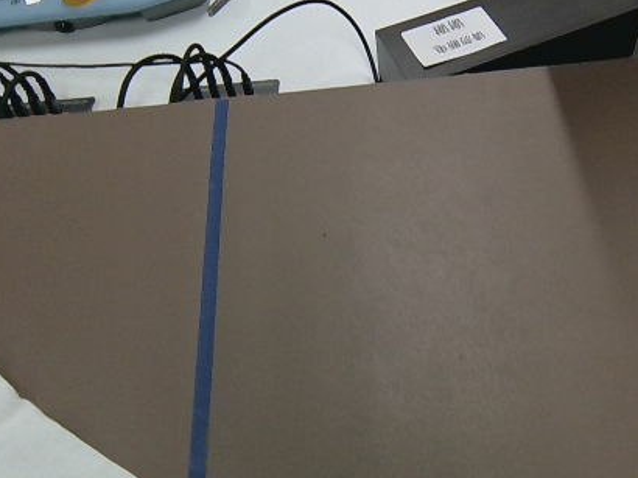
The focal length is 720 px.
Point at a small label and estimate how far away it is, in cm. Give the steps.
Pixel: (458, 35)
Endpoints: (411, 50), (494, 23)
Span in pixels = √((494 − 411)² + (50 − 23)²) = 87 px
Actual span ≈ 7.9 cm
Distance = focal length × actual span ÷ span in pixels = 720 × 7.9 ÷ 87 = 65.4 cm
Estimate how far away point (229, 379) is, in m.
0.430
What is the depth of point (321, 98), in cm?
54.8
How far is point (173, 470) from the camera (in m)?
0.403
